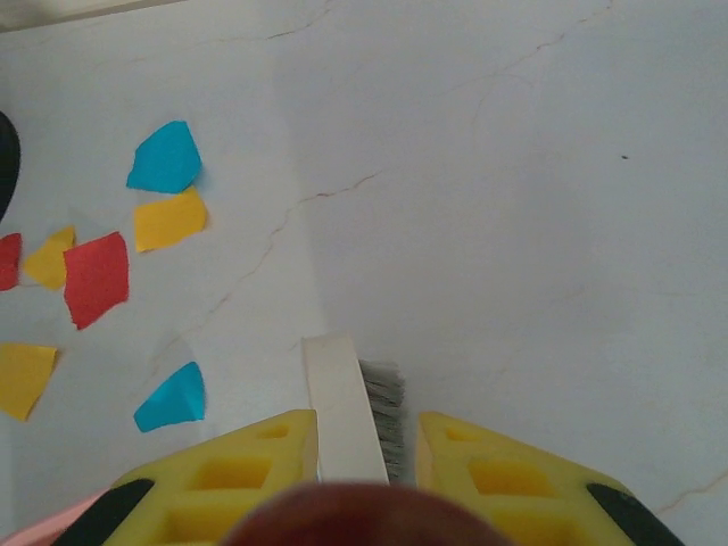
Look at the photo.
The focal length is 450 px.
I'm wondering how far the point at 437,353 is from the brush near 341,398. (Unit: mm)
around 108 mm
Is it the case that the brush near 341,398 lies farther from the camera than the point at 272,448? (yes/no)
yes
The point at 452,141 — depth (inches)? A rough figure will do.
around 12 in
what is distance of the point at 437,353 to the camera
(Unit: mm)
around 254 mm
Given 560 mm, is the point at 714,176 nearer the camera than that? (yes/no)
yes
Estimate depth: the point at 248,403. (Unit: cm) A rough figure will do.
around 27 cm
